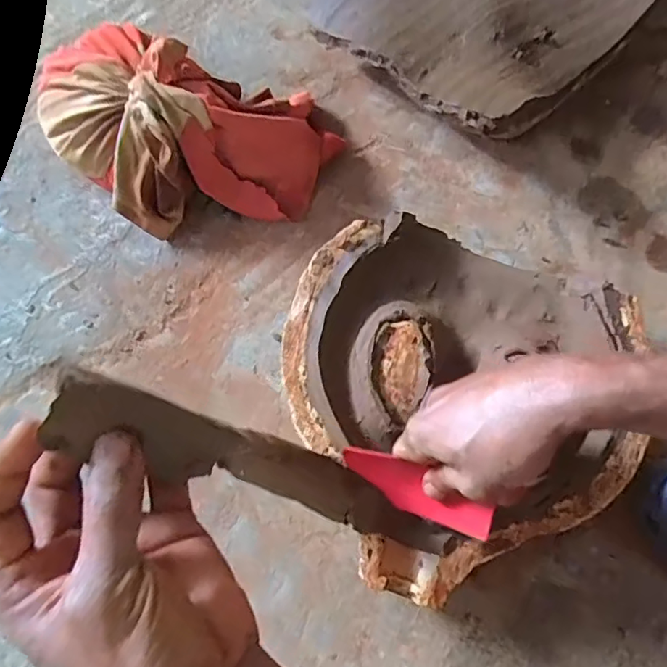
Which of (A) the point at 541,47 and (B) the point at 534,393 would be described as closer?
(B) the point at 534,393

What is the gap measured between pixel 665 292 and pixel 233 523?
1.436 ft

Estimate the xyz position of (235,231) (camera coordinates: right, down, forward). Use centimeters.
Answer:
(-9.4, -9.8, 53.1)

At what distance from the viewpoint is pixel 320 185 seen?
541mm

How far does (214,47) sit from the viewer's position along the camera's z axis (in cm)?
58.5

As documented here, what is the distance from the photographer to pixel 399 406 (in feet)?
1.396

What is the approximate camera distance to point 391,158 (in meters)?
0.550

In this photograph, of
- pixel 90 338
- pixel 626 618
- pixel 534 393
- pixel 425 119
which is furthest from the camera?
pixel 425 119

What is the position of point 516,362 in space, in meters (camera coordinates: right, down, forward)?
(0.111, 0.018, 0.335)

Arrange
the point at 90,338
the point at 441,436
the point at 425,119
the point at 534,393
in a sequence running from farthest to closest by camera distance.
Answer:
the point at 425,119
the point at 90,338
the point at 441,436
the point at 534,393

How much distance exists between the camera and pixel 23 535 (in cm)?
23.4

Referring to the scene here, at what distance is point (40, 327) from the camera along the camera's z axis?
0.502 m

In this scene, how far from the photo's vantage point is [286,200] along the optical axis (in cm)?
52.6

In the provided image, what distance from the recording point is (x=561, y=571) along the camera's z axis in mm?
446

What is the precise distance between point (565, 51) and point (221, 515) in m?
0.524

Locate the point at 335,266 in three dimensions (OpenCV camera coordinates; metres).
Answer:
(0.001, -0.055, 0.450)

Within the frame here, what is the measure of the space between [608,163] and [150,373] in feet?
1.587

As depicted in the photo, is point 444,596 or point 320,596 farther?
point 320,596

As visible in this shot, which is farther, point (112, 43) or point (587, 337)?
point (112, 43)

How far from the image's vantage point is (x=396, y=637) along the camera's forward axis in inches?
17.01

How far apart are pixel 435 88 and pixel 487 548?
38.1 cm

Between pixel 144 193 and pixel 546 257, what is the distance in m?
0.375

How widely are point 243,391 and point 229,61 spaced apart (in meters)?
0.353
